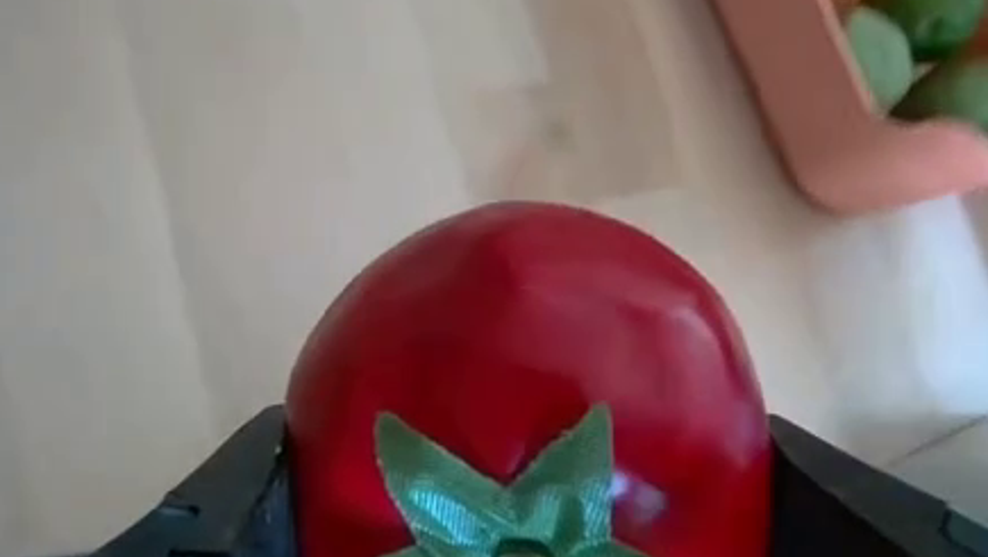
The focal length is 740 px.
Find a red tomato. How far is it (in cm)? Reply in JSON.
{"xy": [528, 314], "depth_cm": 8.5}
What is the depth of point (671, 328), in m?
0.09
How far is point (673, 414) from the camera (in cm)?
8.3
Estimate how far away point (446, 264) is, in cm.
9.1
